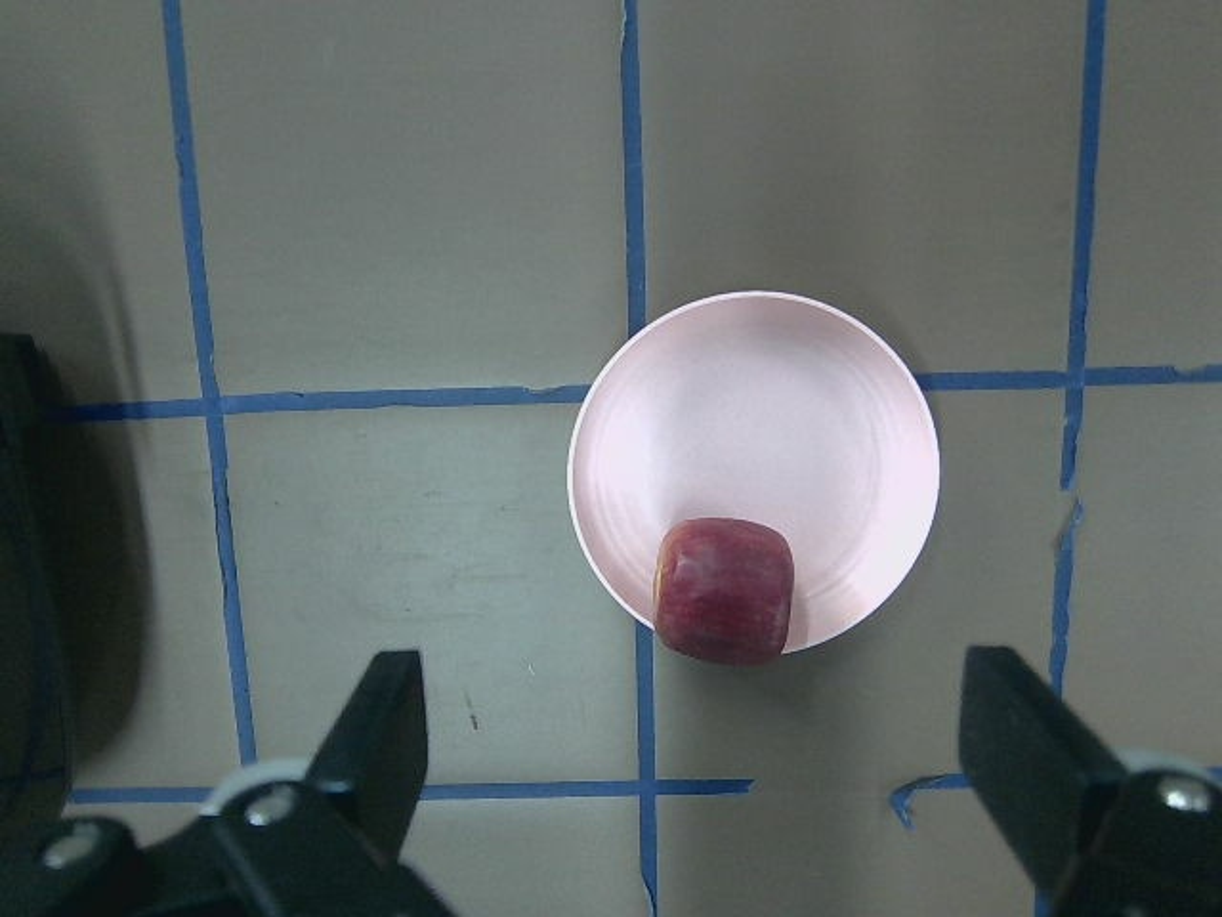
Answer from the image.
A grasp on the apple requires a jaw opening of about 0.067 m.
